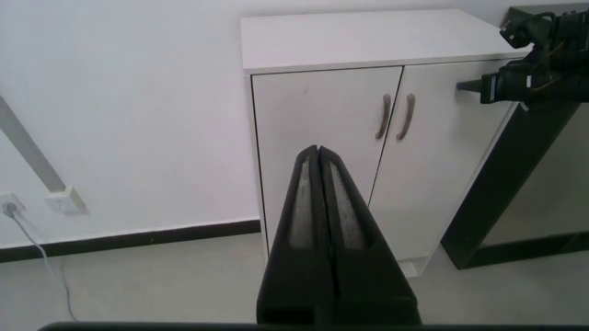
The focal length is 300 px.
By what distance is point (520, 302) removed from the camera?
3.753 feet

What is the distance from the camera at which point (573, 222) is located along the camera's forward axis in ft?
3.77

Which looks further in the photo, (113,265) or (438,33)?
(113,265)

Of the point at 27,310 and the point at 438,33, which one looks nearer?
the point at 438,33

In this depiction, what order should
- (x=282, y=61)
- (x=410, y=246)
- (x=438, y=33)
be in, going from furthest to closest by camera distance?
(x=410, y=246) > (x=438, y=33) > (x=282, y=61)

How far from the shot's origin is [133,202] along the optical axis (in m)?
1.11

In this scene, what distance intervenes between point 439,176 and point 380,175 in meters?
0.17

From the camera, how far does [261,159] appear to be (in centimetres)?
64.2

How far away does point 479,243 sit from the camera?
1.06 meters

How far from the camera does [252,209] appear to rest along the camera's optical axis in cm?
124.3

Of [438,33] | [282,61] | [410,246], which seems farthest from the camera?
[410,246]

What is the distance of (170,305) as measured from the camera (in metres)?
1.11

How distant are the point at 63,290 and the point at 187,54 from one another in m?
1.03

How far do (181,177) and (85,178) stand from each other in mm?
311

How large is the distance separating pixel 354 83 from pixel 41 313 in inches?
52.60

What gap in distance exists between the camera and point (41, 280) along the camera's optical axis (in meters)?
1.16

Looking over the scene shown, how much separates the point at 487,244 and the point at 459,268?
15.6 centimetres

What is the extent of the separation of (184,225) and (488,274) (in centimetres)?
125.8

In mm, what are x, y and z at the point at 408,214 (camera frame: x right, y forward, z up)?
(340, 896, -134)

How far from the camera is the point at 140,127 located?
0.91 meters

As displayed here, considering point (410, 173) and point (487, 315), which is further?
point (487, 315)

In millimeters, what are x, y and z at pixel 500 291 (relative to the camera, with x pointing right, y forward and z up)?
(812, 1175, -478)

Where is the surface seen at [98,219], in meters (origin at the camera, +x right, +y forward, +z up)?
(-0.745, 1.139, -0.189)
